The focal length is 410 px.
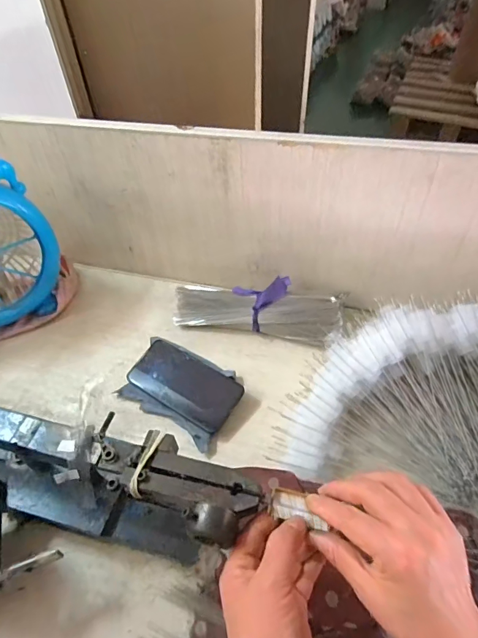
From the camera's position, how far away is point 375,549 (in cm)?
26.7

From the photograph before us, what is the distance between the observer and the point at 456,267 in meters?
0.556

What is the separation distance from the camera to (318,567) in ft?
1.083

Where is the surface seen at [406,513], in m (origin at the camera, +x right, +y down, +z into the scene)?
(0.115, 0.133, 0.278)

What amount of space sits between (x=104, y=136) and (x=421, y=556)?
58.4cm

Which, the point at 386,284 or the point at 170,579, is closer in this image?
the point at 170,579

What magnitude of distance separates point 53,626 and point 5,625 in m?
0.051

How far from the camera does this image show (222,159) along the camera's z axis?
537 millimetres

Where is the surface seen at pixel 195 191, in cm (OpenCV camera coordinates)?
(-6.4, -18.5, 59.0)

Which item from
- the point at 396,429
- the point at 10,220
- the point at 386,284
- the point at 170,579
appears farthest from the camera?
the point at 10,220

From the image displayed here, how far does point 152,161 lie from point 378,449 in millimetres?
489

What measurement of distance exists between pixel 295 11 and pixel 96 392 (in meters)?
2.264

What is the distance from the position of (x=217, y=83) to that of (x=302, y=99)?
4.059 ft

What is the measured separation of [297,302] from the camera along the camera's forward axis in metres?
0.604

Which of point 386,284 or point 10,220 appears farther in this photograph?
point 10,220

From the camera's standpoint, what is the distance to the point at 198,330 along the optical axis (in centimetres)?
64.8

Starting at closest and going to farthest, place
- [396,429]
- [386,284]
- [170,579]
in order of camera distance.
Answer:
[170,579], [396,429], [386,284]

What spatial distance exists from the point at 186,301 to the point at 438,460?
0.405 meters

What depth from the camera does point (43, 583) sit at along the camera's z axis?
17.28 inches

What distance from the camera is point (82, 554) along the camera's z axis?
454 millimetres

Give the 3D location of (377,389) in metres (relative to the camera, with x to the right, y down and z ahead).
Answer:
(0.171, 0.087, 0.500)

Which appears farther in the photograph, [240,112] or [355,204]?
[240,112]

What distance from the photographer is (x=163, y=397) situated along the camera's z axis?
0.562m
